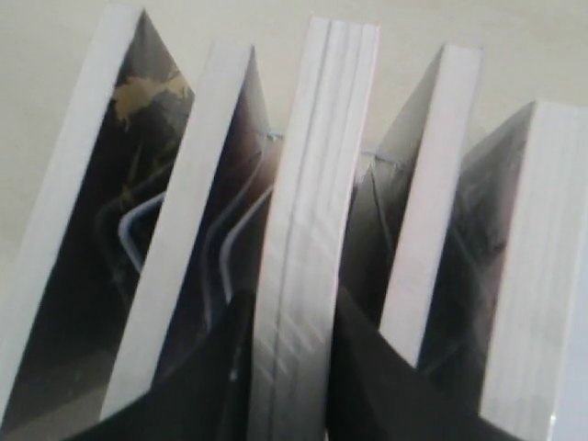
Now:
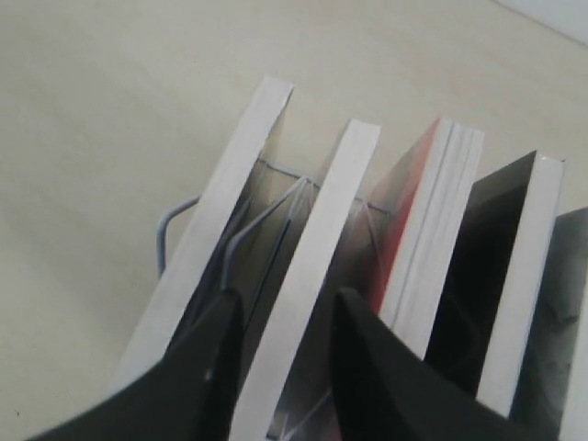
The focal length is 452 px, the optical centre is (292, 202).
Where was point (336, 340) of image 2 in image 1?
on the gripper
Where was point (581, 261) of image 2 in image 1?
[510, 176]
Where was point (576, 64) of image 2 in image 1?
out of view
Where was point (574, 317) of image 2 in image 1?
[503, 244]
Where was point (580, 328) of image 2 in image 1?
[506, 257]
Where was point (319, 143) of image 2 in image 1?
[291, 92]
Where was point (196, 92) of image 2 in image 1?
hidden
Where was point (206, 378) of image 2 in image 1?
on the gripper
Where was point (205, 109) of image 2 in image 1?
hidden
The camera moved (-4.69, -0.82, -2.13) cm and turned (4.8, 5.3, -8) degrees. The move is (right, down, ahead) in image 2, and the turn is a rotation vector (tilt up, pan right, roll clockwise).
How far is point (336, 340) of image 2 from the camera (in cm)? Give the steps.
In image 1: it moves with the camera, so can't triangulate
Estimated depth: about 11.0 cm
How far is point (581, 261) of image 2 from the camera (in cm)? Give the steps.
In image 1: (510, 176)
Lens distortion: small
Without the rotation = (510, 176) rotated by (-4.8, -5.3, 8) degrees = (460, 241)
Parallax in x = 460 - 581 = -121 px
Pixels from centre = 460 - 292 = 168 px
Depth = (focal length * move right - pixels from centre * move ahead) / parallax = (452 * (-4.69) - 168 * (-2.13)) / (-121) = (-2119.88 - (-357.84)) / (-121) = -1762.04 / (-121) = 14.6 cm
